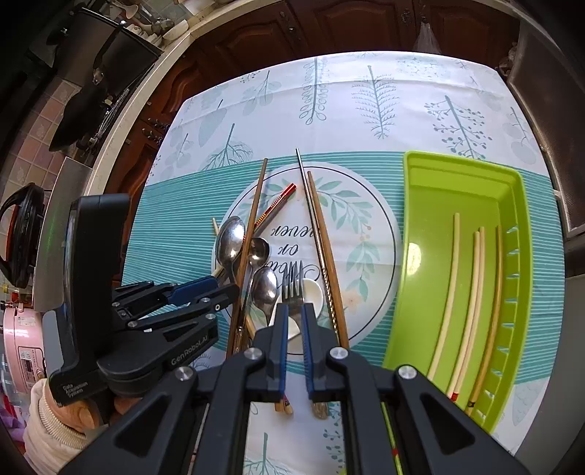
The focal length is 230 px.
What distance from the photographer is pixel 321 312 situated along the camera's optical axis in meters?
0.197

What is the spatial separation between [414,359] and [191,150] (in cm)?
42.1

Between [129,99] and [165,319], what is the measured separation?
2.150ft

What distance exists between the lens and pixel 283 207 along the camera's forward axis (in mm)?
235

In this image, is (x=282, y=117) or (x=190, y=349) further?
(x=282, y=117)

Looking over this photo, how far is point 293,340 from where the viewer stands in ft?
0.654

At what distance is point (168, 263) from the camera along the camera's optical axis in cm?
28.7

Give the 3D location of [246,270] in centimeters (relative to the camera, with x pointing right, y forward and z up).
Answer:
(-4.8, 22.6, -1.9)

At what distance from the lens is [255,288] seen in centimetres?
22.0

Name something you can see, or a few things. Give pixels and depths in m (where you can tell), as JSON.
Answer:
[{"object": "fork", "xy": [292, 292], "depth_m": 0.196}, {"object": "green tray", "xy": [424, 227], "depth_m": 0.175}, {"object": "pink appliance", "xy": [22, 335]}]

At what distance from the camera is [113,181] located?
0.374 m

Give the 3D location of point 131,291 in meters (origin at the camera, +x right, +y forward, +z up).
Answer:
(-0.143, 0.157, -0.034)

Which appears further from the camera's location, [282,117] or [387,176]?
[282,117]

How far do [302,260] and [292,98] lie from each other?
9.44 inches

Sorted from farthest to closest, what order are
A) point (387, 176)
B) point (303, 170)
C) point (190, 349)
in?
point (303, 170)
point (387, 176)
point (190, 349)

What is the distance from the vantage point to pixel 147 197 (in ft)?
1.157

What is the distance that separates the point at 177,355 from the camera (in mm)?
101

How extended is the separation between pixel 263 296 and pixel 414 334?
146mm
